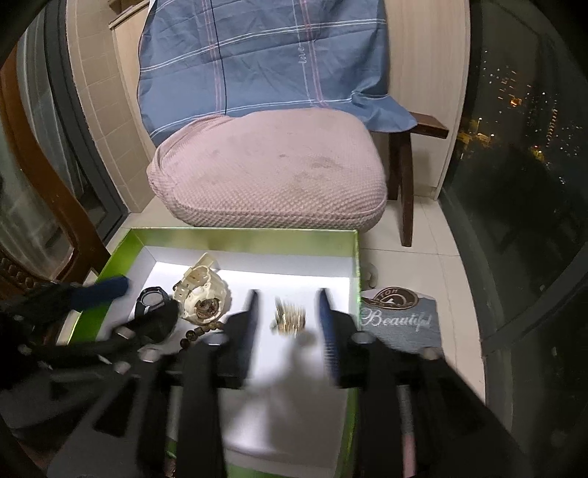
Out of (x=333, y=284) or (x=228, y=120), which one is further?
(x=228, y=120)

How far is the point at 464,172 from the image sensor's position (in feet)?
2.377

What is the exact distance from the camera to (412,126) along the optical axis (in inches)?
20.70

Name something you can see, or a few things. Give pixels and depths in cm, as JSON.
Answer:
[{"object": "green box", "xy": [235, 239], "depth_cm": 22.1}, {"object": "grey mat", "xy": [400, 323], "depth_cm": 19.4}, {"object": "pale tiled floor", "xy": [422, 264], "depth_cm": 73.2}, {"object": "chair", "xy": [404, 206], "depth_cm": 71.7}]

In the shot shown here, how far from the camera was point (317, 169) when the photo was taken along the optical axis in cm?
26.2

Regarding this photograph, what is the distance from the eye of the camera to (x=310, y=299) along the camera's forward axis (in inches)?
8.88

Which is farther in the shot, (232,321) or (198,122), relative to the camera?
(198,122)

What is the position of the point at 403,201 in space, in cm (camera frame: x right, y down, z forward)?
(38.9, -13.0, 70.8)

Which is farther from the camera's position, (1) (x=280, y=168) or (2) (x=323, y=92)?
(2) (x=323, y=92)

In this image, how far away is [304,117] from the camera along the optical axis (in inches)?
16.05

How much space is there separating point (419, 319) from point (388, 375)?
6.96 inches

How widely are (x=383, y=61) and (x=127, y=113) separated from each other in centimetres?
120.2

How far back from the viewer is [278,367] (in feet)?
0.597

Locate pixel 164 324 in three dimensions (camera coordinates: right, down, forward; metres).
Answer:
(-0.072, 0.048, 0.107)

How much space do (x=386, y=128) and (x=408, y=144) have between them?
0.318ft

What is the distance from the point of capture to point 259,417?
149mm

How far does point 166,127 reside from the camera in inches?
25.45

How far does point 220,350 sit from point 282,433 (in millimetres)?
139
